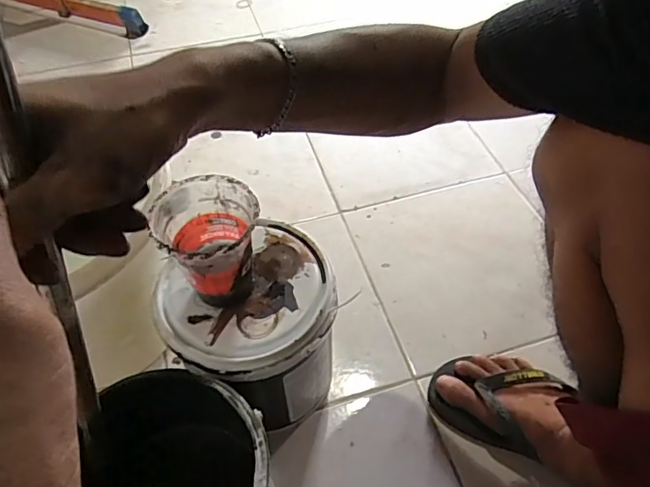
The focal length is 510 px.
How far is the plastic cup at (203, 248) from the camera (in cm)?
46.8
